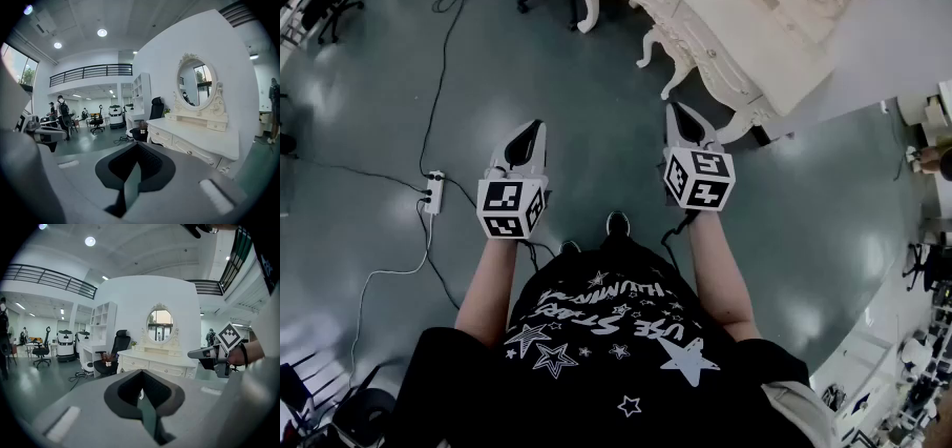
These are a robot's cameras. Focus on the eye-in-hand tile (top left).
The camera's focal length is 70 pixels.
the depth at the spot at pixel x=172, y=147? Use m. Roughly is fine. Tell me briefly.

That's 0.5 metres.

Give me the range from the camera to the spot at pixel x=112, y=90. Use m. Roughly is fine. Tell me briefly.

About 4.3 metres.

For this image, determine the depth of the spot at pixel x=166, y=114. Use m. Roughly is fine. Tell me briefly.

It's about 1.0 metres away.

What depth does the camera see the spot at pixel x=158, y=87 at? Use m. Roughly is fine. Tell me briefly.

It's about 1.4 metres away.

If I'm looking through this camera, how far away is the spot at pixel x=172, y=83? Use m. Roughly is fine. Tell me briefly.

Estimated at 1.0 metres.

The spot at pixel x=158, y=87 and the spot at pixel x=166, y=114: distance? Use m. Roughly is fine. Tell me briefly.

0.7 metres or so.

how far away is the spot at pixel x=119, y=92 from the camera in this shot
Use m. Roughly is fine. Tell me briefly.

It's roughly 3.5 metres from the lens.

